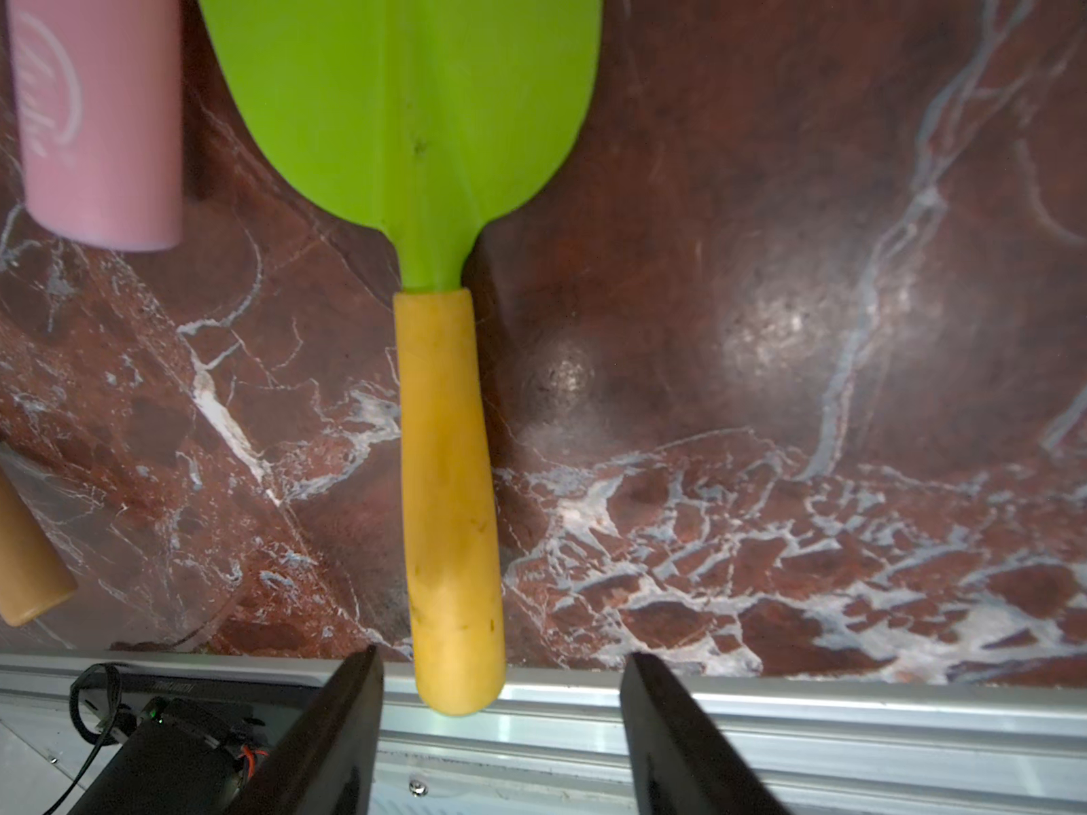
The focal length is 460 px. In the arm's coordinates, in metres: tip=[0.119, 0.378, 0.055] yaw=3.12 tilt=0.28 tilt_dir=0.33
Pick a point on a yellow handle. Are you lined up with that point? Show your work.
Yellow handle: at (448, 504)
Where the gripper would land: (544, 509)
Error right in the picture ≈ -0.018 m
Error up in the picture ≈ 0.021 m
Picture right, in the arm's axes = (cos(yaw), sin(yaw)) = (cos(3.12), sin(3.12)) = (-1.000, 0.022)
Picture up, in the arm's axes = (-sin(yaw), cos(yaw)) = (-0.022, -1.000)
Move = error right * picture right + error up * picture up = -0.018 * (-1.000, 0.022) + 0.021 * (-0.022, -1.000) = (0.018, -0.021) m
Target = tip + move = (0.119, 0.378) + (0.018, -0.021) = (0.137, 0.357) m
Length of the move = sqrt(0.018^2 + (-0.021)^2) = 0.028 m
Lined up (within 0.02 m)? 0.028 >= 0.02, so no
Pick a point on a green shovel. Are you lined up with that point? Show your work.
Green shovel: at (412, 109)
Where the gripper would land: (544, 509)
Error right in the picture ≈ -0.030 m
Error up in the picture ≈ 0.092 m
Picture right, in the arm's axes = (cos(yaw), sin(yaw)) = (cos(3.12), sin(3.12)) = (-1.000, 0.022)
Picture up, in the arm's axes = (-sin(yaw), cos(yaw)) = (-0.022, -1.000)
Move = error right * picture right + error up * picture up = -0.030 * (-1.000, 0.022) + 0.092 * (-0.022, -1.000) = (0.028, -0.093) m
Target = tip + move = (0.119, 0.378) + (0.028, -0.093) = (0.147, 0.285) m
Length of the move = sqrt(0.028^2 + (-0.093)^2) = 0.097 m
Lined up (within 0.02 m)? 0.097 >= 0.02, so no
